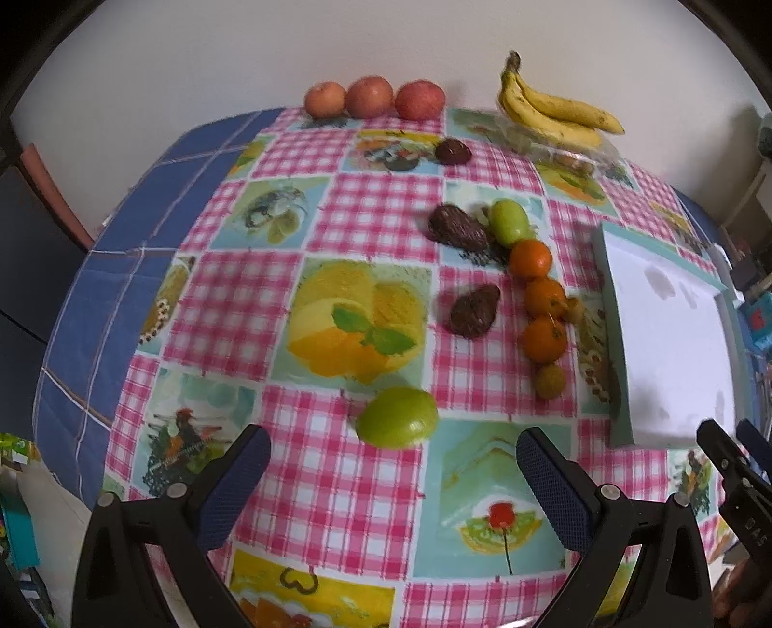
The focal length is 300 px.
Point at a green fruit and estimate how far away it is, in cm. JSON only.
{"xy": [400, 417], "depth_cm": 16.6}
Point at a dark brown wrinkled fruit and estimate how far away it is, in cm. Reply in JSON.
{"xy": [473, 315], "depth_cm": 19.6}
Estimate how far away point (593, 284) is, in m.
0.241
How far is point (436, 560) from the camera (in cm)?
15.0
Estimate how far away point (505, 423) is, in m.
0.194
